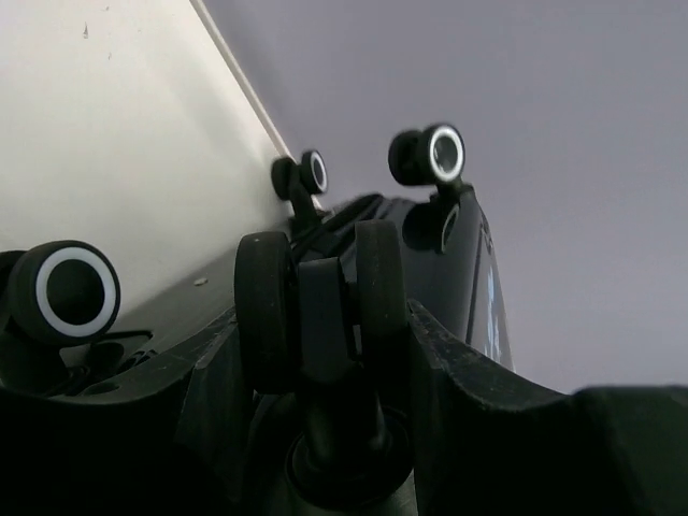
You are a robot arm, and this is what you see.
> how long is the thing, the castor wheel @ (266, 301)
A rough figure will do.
Somewhere around 51 millimeters.
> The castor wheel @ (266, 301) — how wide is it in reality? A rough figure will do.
Maybe 19 millimeters.
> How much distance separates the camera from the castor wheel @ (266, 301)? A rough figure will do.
I'd estimate 127 millimeters.
